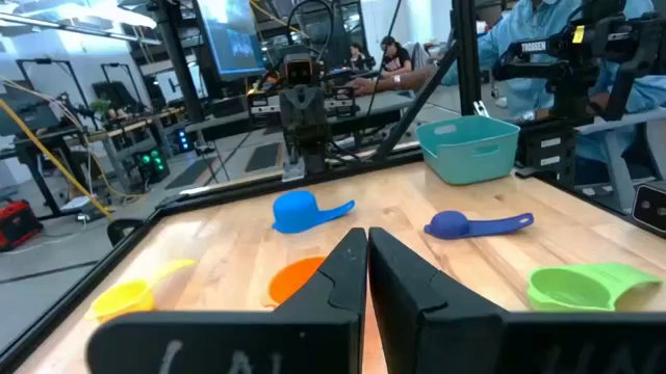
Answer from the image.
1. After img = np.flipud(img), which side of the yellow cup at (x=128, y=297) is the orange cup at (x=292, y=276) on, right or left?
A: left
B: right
B
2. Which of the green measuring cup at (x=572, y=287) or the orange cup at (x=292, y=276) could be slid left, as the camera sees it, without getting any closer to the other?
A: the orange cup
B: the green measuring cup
A
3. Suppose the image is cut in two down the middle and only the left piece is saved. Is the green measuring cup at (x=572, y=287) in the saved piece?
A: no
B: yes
A
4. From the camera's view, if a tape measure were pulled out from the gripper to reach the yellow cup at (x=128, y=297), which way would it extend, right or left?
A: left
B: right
A
